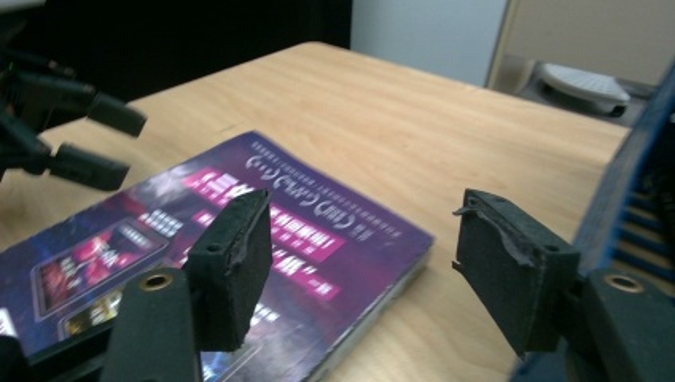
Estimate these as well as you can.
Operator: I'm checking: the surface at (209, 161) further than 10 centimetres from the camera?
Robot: yes
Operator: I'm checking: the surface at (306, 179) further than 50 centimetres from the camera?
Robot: no
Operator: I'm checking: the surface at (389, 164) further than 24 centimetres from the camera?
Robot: yes
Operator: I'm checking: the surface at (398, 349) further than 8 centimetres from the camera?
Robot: yes
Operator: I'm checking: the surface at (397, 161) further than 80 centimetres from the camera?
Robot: no
